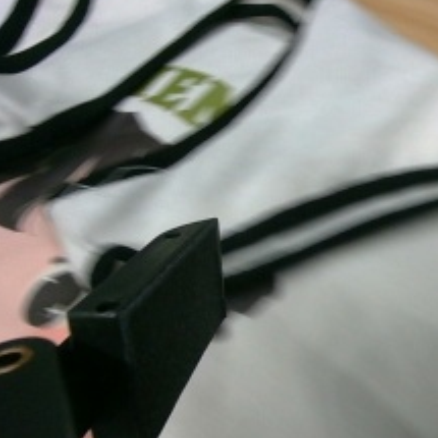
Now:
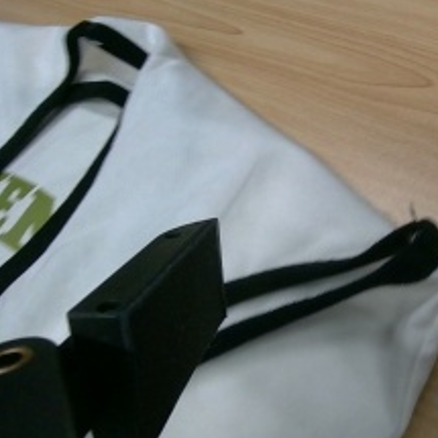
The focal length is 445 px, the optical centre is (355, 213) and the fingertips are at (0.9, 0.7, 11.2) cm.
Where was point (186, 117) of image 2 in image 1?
[367, 35]
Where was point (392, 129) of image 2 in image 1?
out of view
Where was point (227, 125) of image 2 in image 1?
[403, 48]
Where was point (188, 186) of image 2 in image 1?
[372, 89]
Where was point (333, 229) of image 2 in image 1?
out of view
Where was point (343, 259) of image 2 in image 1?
out of view
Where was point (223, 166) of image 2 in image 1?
[403, 77]
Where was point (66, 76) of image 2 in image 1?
out of view
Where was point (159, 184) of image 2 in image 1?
[345, 84]
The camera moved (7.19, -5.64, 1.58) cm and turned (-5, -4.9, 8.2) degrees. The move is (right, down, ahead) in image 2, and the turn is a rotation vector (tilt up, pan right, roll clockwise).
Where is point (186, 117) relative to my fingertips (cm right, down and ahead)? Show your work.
Match in image 1: (367, 35)
Lens distortion: small
Corrected for the turn = (367, 35) rotated by (5, 4.9, -8.2) degrees = (377, -15)
Disparity in x = 377 - 186 = 191 px
Pixels from centre = 377 - 355 = 22 px
Depth = (focal length * move right - pixels from centre * move ahead) / disparity = (445 * 7.19 - 22 * 1.58) / 191 = (3199.55 - 34.76) / 191 = 3164.79 / 191 = 16.6 cm
Right of the camera = (x - centre x) * depth / focal length = (186 - 355) * 16.6 / 445 = -6.3 cm
Down from the camera = (y - centre y) * depth / focal length = (117 - 213) * 16.6 / 445 = -3.6 cm
From the fingertips = (right, down, depth) - fingertips = (-6.3, -3.6, 16.6) - (0.9, 0.7, 11.2) = (-7.2, -4.3, 5.4) cm
Between the fingers? no
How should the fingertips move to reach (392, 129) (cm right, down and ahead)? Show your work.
Match in image 1: out of view, so can't triangulate
Depth by eye ≈ 16.9 cm
Right of the camera = (x - centre x) * depth / focal length = (392 - 355) * 16.9 / 445 = 1.4 cm
Down from the camera = (y - centre y) * depth / focal length = (129 - 213) * 16.9 / 445 = -3.2 cm
From the fingertips = (right, down, depth) - fingertips = (1.4, -3.2, 16.9) - (0.9, 0.7, 11.2) = (0.5, -3.9, 5.7) cm
Between the fingers? no
